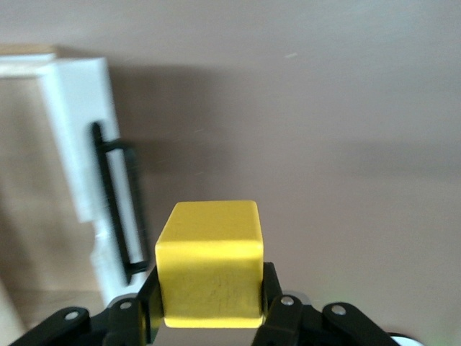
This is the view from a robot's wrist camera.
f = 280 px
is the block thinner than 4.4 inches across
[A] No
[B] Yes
[B]

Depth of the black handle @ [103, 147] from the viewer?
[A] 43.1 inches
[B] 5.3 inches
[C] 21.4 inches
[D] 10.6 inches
[D]

